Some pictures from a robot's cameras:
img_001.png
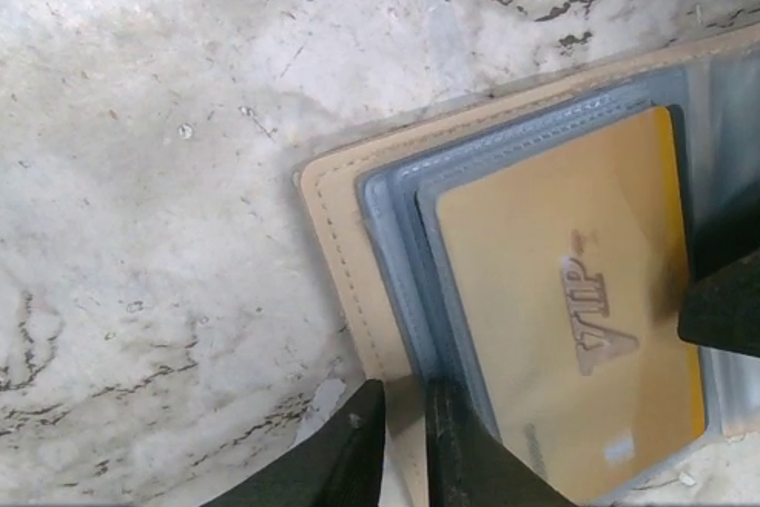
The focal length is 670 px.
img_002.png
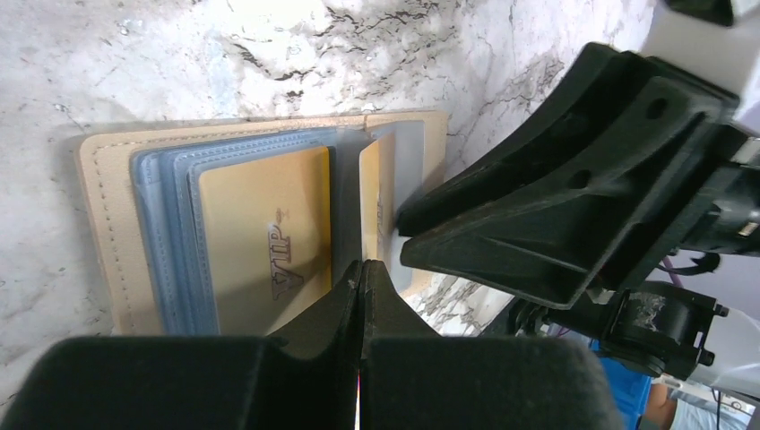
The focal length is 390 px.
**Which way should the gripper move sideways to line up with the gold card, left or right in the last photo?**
left

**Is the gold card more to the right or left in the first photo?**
right

